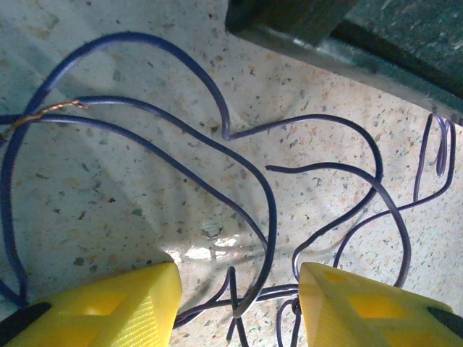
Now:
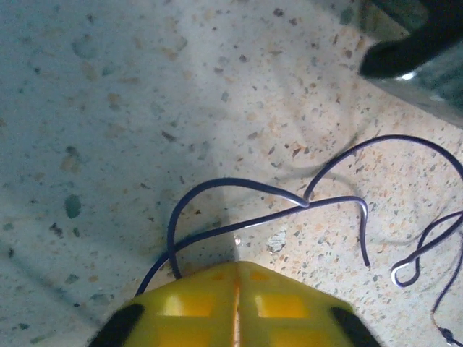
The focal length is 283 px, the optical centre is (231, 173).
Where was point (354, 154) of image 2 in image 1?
[284, 127]
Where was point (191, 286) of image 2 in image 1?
moved
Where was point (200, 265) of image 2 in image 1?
[127, 256]
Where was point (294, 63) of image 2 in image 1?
[192, 36]
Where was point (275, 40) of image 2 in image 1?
[165, 13]
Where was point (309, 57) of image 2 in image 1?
[209, 28]
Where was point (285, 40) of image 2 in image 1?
[176, 12]
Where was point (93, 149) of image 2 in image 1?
out of view
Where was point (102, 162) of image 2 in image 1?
out of view
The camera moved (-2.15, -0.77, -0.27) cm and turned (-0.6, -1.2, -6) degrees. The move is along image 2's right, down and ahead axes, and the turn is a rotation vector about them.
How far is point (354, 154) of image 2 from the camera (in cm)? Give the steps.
Same point in image 1: (284, 127)
Lens distortion: small
With the camera's turn undone = (284, 127) rotated by (0.6, 1.2, 6) degrees = (295, 130)
Shift in x = 295 - 354 = -59 px
Pixels from centre = 295 - 231 = 64 px
Depth = (focal length × move right - pixels from centre × move ahead) / shift = (283 × (-2.15) - 64 × (-0.27)) / (-59) = (-608.45 - (-17.28)) / (-59) = -591.17 / (-59) = 10.0 cm
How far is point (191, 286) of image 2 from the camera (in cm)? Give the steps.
Same point in image 1: it moved, so can't triangulate
Estimated depth ≈ 7.2 cm
